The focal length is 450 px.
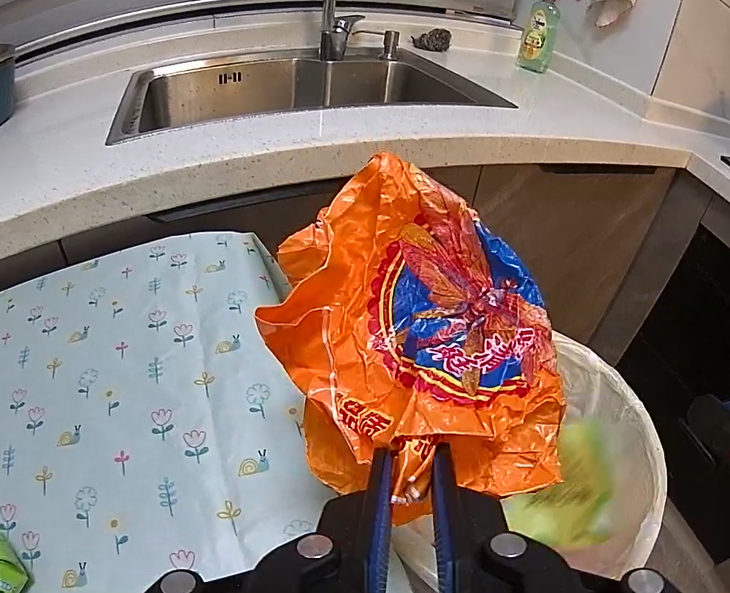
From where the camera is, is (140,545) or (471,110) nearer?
(140,545)

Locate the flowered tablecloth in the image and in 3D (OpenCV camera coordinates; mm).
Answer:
(117, 366), at (-186, 47, 295)

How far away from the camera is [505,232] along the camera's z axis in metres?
0.652

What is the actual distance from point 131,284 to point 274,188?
174 millimetres

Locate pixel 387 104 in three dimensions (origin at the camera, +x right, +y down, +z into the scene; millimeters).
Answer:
(25, -250, 548)

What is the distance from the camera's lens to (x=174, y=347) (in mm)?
311

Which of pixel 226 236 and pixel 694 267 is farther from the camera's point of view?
pixel 694 267

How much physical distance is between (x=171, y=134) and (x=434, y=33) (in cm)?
70.5

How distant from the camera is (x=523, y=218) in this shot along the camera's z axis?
647 millimetres

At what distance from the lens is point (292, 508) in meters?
0.228

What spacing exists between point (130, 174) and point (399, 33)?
678 millimetres

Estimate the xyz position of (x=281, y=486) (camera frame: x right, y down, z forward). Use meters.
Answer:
(-0.050, 0.107, 0.237)

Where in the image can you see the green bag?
(577,490)

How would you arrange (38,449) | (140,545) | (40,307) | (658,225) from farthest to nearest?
1. (658,225)
2. (40,307)
3. (38,449)
4. (140,545)

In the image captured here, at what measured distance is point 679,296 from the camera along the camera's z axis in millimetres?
789

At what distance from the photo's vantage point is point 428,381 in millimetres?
119

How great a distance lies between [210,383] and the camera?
0.289 meters

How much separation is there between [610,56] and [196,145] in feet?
2.933

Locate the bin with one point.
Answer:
(636, 423)

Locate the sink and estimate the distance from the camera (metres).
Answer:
(293, 87), 0.839 metres

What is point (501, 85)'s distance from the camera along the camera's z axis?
73.4 cm

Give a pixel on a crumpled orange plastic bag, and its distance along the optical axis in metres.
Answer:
(409,336), 0.127 metres
